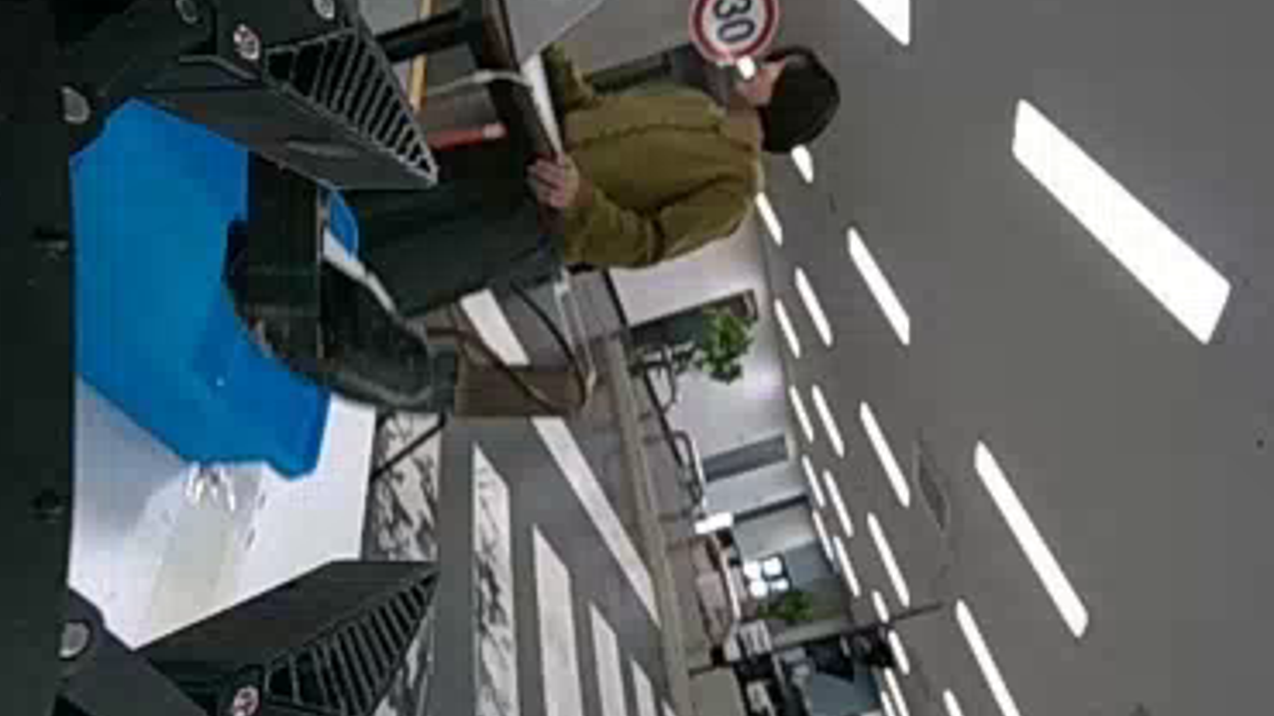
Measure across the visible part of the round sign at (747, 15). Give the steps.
Actual size ~ 45.1 cm
Endpoints: (693, 15), (779, 15)
Size in pixels = 779 - 693 = 86 px
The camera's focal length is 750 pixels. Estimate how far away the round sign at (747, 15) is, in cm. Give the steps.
Distance = focal length * actual size / size in pixels = 750 * 45.1 / 86 = 393.3 cm
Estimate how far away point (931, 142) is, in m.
4.255
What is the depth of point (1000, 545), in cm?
508.5
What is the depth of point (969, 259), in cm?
421.5
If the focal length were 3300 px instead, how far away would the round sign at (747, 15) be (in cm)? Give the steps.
Distance = focal length * actual size / size in pixels = 3300 * 45.1 / 86 = 1730.6 cm
